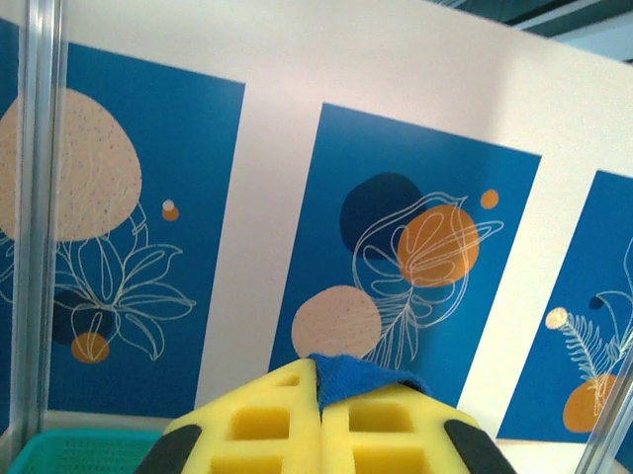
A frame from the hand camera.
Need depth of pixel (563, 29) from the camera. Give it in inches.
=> 119 inches.
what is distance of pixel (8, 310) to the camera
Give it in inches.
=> 23 inches.
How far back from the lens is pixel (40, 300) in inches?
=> 24 inches.
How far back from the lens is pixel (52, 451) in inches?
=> 26 inches.
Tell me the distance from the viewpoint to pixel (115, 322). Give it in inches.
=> 26 inches.
